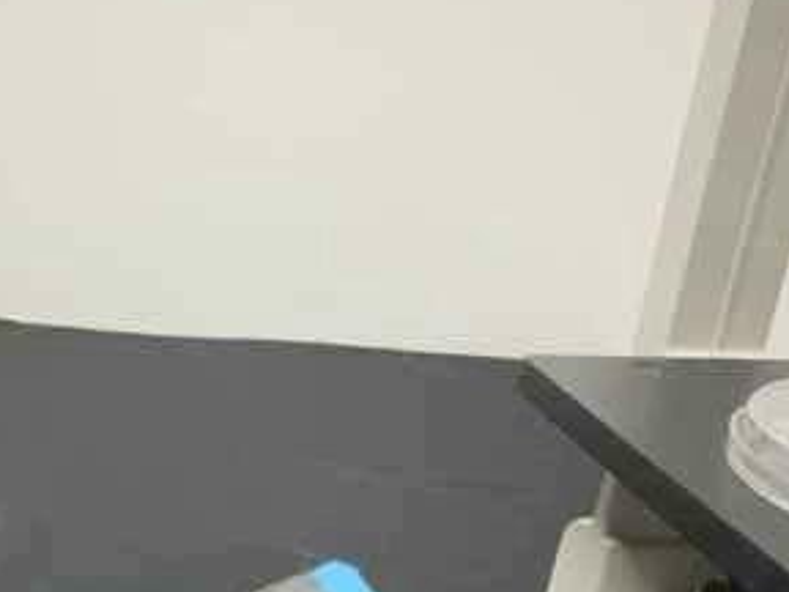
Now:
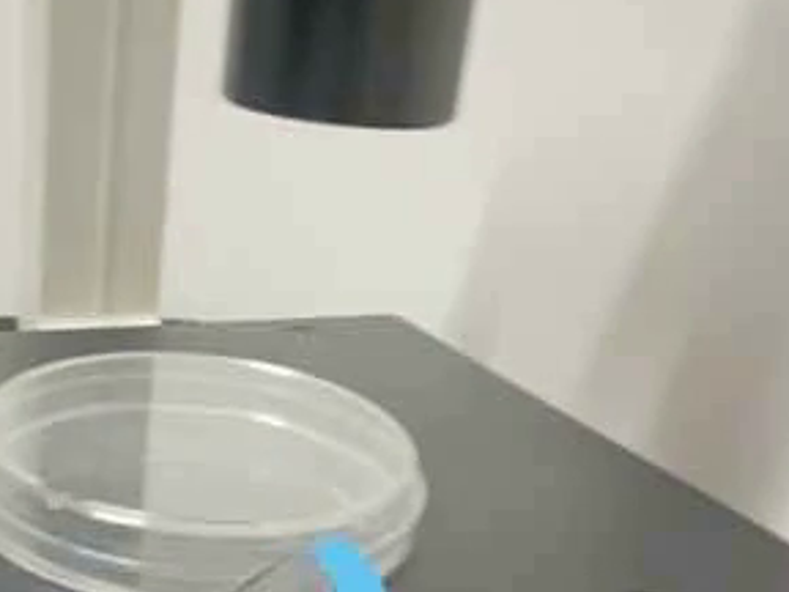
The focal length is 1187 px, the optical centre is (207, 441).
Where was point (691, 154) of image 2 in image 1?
out of view
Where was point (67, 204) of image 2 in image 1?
[705, 258]
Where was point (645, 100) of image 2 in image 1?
out of view
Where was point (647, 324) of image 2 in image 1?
out of view
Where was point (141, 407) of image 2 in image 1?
out of view
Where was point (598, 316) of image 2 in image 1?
out of view
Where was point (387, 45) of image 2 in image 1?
out of view
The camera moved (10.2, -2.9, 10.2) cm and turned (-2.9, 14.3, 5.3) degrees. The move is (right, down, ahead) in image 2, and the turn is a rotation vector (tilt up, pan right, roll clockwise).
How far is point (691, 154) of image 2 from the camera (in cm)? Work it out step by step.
Same point in image 1: out of view, so can't triangulate
Estimated depth ≈ 38.3 cm
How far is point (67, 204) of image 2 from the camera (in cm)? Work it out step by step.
Same point in image 1: (705, 258)
Lens distortion: small
Without the rotation = (705, 258) rotated by (2.9, -14.3, -5.3) degrees = (367, 180)
Disparity in x = 367 - 67 = 300 px
Pixels from centre = 367 - 207 = 160 px
Depth = (focal length × move right - pixels from centre × move ahead) / disparity = (1187 × 10.2 - 160 × 10.2) / 300 = (12107.4 - 1632) / 300 = 10475.4 / 300 = 34.9 cm
